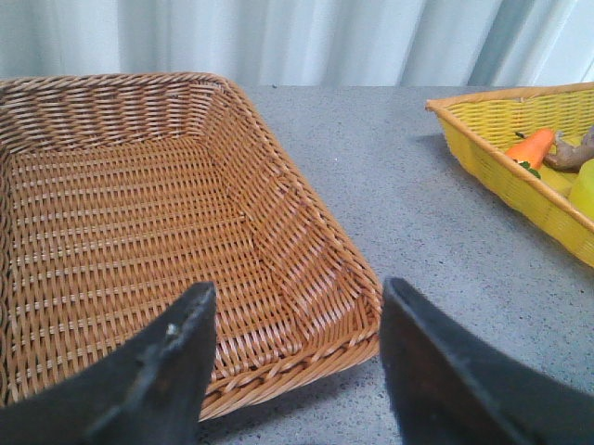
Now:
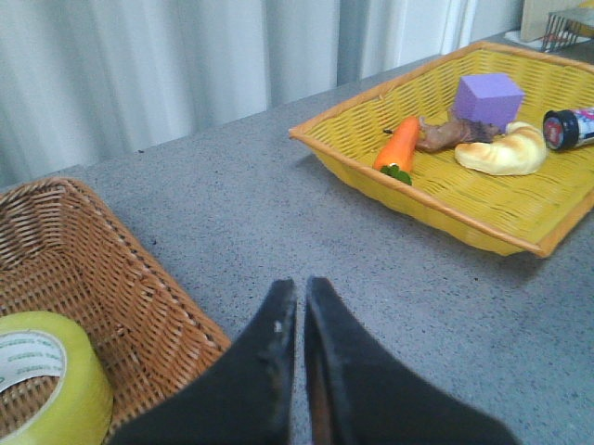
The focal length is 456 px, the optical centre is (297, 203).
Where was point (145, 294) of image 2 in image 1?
[278, 190]
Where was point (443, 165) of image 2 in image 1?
[566, 183]
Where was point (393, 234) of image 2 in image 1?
[503, 226]
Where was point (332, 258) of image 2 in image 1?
[439, 228]
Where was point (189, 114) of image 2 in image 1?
[325, 67]
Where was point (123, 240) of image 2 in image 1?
[267, 140]
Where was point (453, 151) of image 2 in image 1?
[578, 175]
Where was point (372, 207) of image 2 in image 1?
[486, 197]
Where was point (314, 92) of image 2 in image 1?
[442, 85]
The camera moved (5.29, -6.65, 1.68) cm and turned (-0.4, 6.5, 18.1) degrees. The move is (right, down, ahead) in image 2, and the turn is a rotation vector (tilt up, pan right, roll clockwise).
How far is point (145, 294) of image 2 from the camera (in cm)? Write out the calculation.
Same point in image 1: (278, 190)
Lens distortion: small
Without the rotation = (278, 190) rotated by (0.4, -6.5, -18.1) degrees = (223, 201)
Parallax in y = 201 - 294 = -93 px
Pixels from centre = 201 - 203 = -2 px
Depth = (focal length * move down - pixels from centre * move ahead) / parallax = (456 * (-6.65) - (-2) * 1.68) / (-93) = (-3032.4 - (-3.36)) / (-93) = -3029.04 / (-93) = 32.6 cm
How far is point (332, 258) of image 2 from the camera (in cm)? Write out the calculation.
Same point in image 1: (439, 228)
Lens distortion: small
Without the rotation = (439, 228) rotated by (0.4, -6.5, -18.1) degrees = (385, 188)
Parallax in y = 188 - 258 = -70 px
Pixels from centre = 188 - 203 = -15 px
Depth = (focal length * move down - pixels from centre * move ahead) / parallax = (456 * (-6.65) - (-15) * 1.68) / (-70) = (-3032.4 - (-25.2)) / (-70) = -3007.2 / (-70) = 43.0 cm
